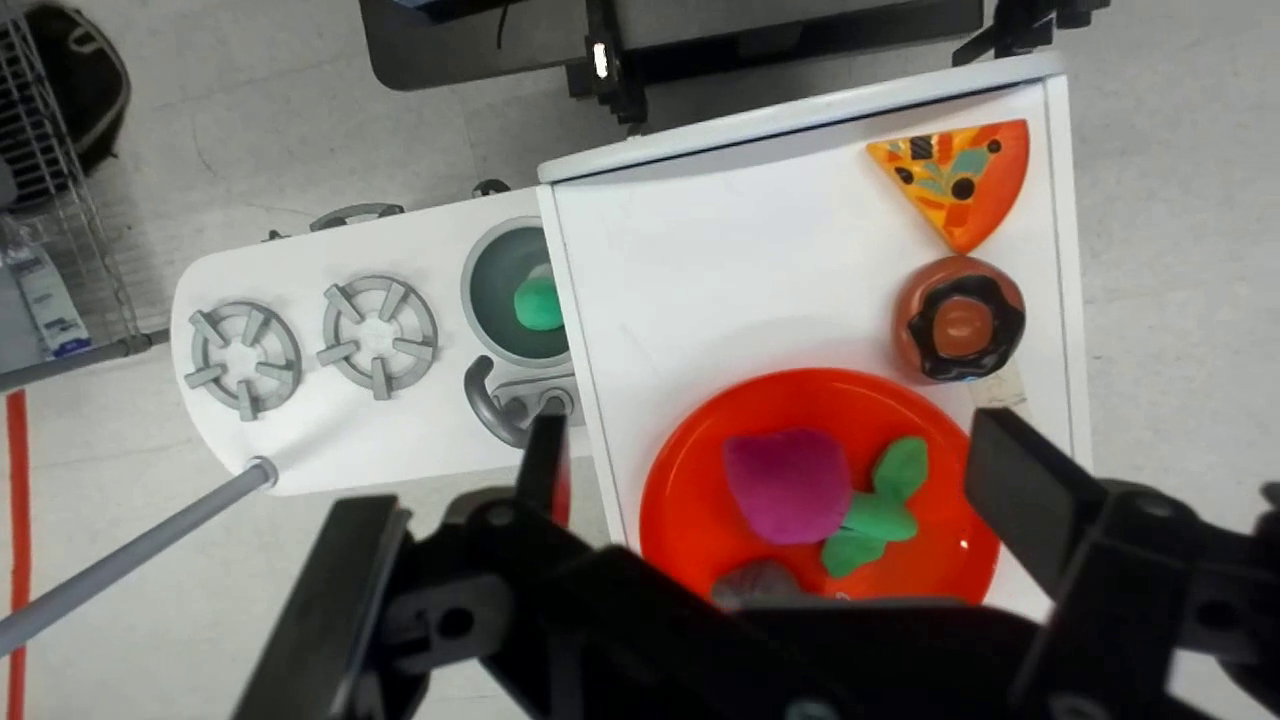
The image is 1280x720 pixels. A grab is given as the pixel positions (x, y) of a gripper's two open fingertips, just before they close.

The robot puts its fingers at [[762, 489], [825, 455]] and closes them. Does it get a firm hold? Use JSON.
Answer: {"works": false, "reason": "too_narrow"}

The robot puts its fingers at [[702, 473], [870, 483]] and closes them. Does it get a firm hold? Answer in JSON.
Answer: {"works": true}

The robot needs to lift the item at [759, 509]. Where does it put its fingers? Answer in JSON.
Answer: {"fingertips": [[712, 483], [868, 467]]}

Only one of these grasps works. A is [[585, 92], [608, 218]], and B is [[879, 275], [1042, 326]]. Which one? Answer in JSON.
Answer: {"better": "B", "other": "off_balance"}

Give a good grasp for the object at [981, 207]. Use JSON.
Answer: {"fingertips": [[846, 67], [860, 196]]}

